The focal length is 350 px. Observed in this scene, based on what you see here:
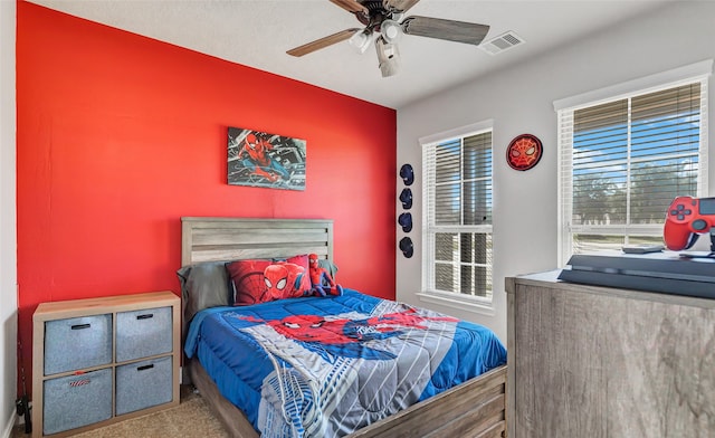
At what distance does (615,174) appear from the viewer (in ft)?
8.56

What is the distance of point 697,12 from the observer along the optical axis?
2201 millimetres

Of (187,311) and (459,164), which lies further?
(459,164)

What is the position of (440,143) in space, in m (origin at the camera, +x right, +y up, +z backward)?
(0.93, 0.85, -3.97)

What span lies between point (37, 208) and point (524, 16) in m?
3.59

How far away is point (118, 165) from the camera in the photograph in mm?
2705

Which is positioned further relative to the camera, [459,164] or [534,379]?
[459,164]

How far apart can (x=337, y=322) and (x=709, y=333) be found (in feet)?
6.57

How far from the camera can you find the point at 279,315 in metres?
2.52

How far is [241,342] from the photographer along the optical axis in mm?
1961

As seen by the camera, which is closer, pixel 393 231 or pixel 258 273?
pixel 258 273

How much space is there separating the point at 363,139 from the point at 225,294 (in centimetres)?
234

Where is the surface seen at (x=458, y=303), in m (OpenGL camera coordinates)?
(1.04, -0.87, -3.64)

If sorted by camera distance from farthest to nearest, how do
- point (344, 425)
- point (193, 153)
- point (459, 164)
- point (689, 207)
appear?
point (459, 164), point (193, 153), point (344, 425), point (689, 207)

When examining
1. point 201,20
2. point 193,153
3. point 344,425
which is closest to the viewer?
point 344,425

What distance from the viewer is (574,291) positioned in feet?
2.10

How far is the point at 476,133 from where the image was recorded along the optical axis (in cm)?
357

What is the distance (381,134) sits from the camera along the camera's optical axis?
4336 mm

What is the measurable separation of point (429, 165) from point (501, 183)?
975 millimetres

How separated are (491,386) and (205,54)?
3.34m

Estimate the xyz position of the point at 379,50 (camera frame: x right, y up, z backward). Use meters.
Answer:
(0.13, 1.03, -2.16)

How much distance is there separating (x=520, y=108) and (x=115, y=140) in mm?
3347

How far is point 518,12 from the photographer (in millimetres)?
2406
